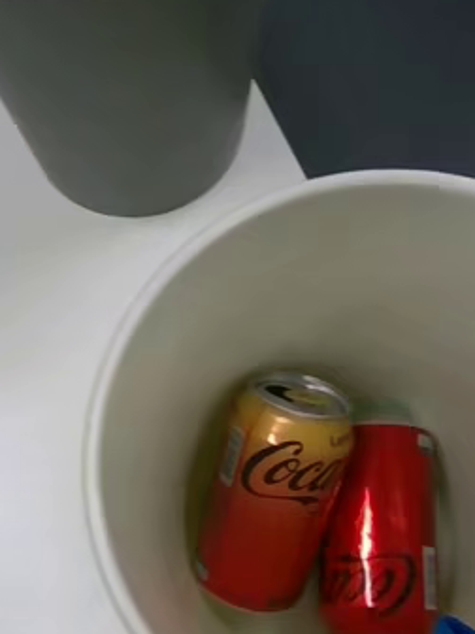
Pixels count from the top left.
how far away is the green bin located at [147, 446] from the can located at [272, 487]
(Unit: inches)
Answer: 2.9 inches
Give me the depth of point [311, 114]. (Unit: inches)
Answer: 22.9 inches
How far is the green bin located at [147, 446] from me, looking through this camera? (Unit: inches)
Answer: 12.0 inches
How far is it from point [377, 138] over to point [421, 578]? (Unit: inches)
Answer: 12.9 inches
